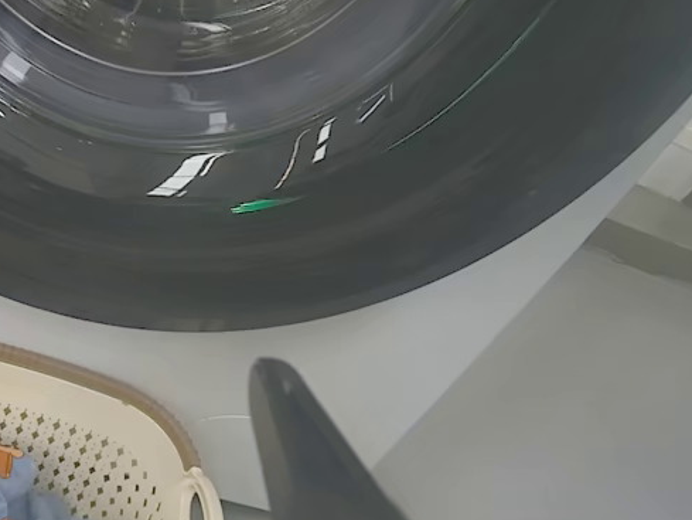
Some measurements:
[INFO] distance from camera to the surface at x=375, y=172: 36.3 cm.
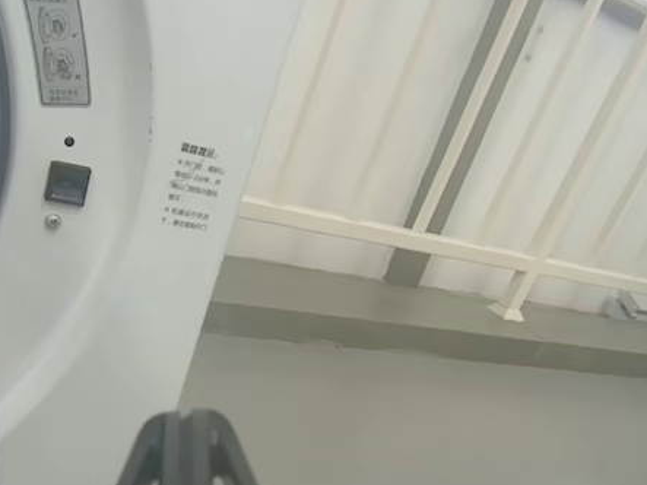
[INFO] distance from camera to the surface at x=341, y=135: 143.7 cm.
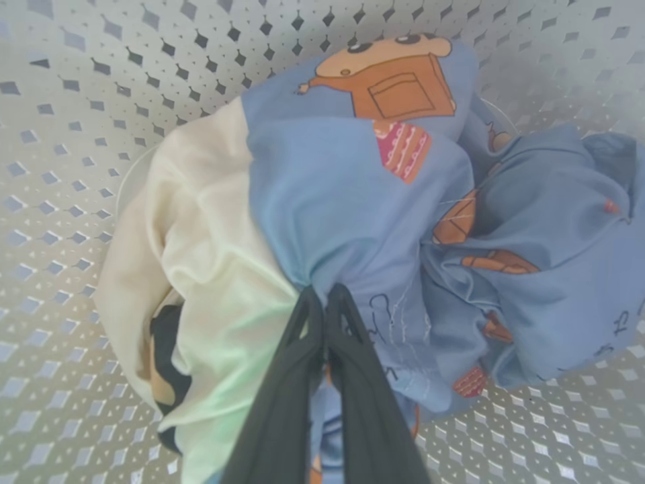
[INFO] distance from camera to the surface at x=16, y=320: 11.0 cm.
